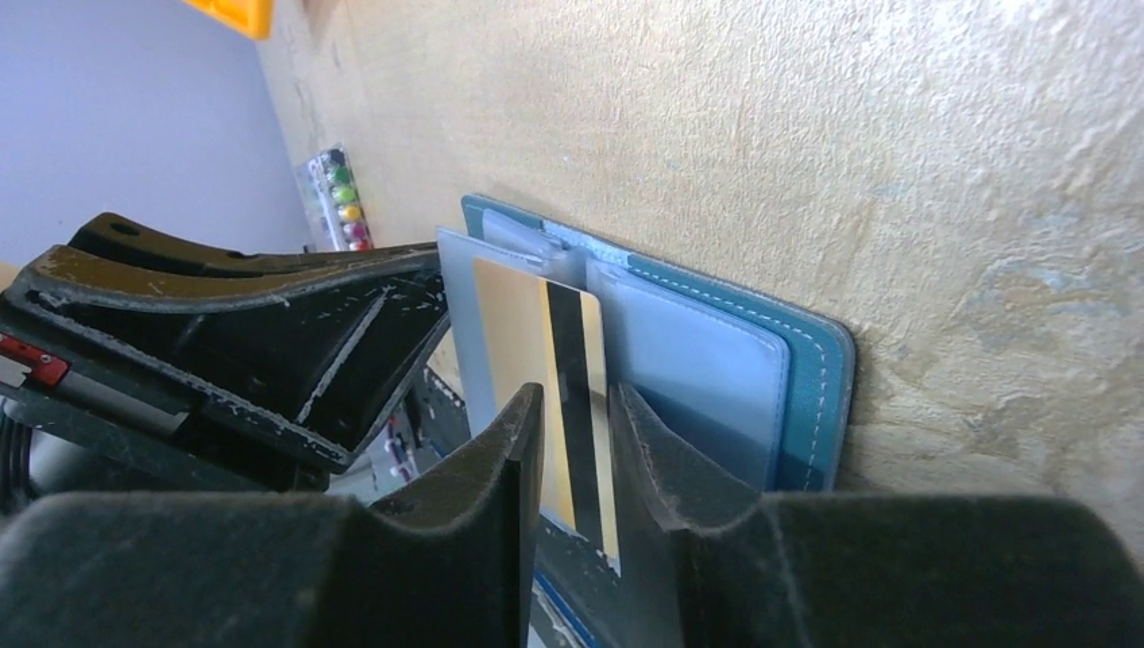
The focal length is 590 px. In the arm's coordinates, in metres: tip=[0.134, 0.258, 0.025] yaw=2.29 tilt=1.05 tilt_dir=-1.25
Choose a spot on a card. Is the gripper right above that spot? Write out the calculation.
Card: at (541, 324)
Where the gripper would land: (588, 389)
Gap right in the picture ≈ -0.018 m
Gap up in the picture ≈ 0.012 m
Picture right, in the arm's axes = (cos(yaw), sin(yaw)) = (cos(2.29), sin(2.29)) = (-0.659, 0.752)
Picture up, in the arm's axes = (-sin(yaw), cos(yaw)) = (-0.752, -0.659)
Move = gap right × picture right + gap up × picture up = -0.018 × (-0.659, 0.752) + 0.012 × (-0.752, -0.659) = (0.003, -0.021) m
Goal = tip + move = (0.134, 0.258) + (0.003, -0.021) = (0.137, 0.237) m
Distance to move = √(0.003² + (-0.021)²) = 0.021 m
Lined up (within 0.02 m)? 0.021 ≥ 0.02, so no
